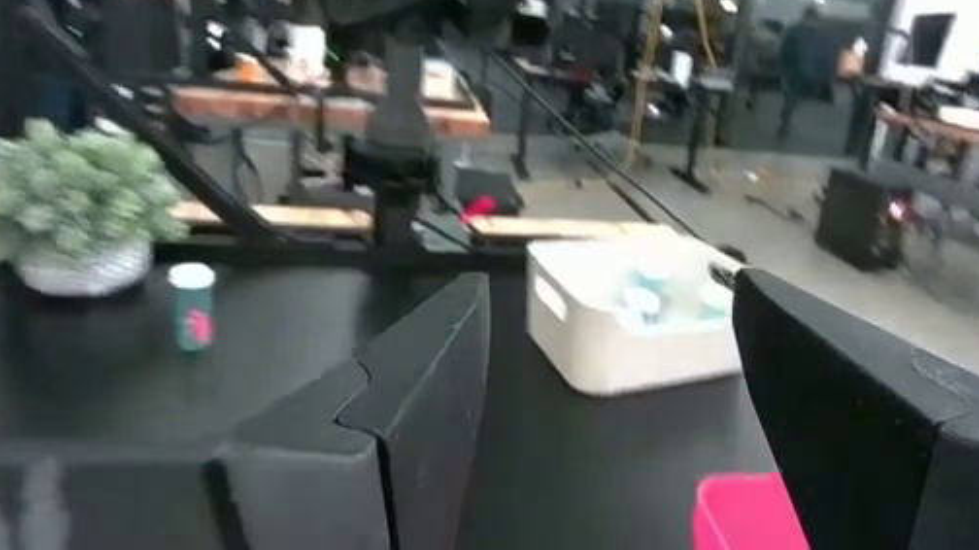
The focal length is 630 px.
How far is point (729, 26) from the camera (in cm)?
478.8
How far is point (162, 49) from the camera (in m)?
2.00
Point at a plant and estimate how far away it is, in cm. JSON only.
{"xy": [67, 199], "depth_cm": 50.2}
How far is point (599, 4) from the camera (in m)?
4.66
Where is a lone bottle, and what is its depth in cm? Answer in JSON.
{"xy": [193, 304], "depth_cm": 49.2}
